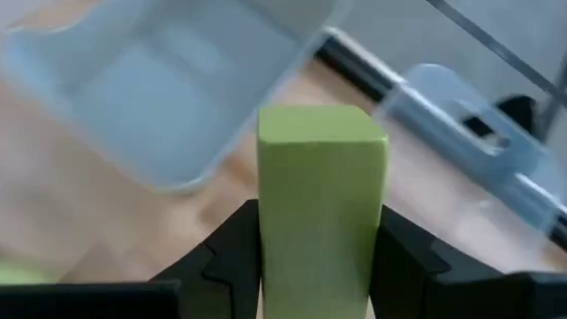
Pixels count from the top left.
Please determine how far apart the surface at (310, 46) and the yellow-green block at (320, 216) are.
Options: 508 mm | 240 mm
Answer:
240 mm
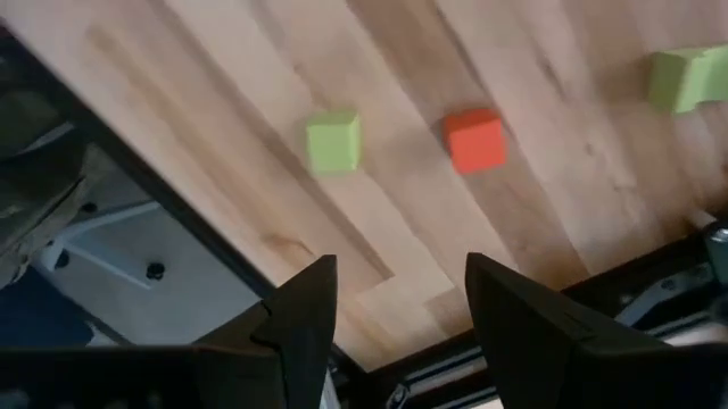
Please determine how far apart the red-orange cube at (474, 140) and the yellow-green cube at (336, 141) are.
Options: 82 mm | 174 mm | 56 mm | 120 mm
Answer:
82 mm
